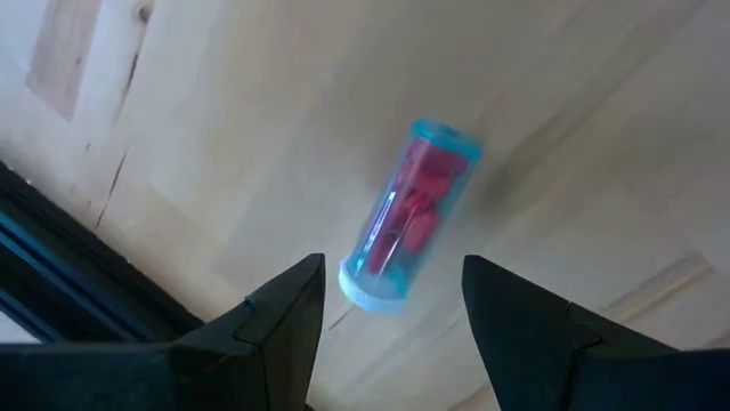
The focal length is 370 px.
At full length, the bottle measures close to 0.072 metres.
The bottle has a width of 0.024 metres.
